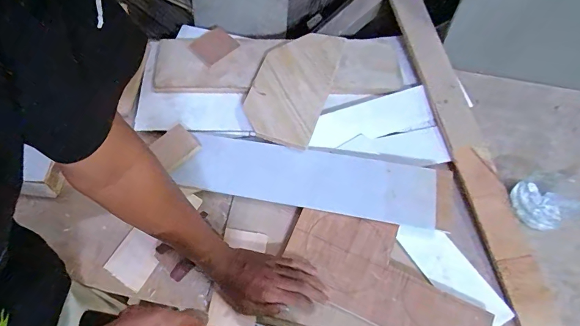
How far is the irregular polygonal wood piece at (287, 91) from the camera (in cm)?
68.1
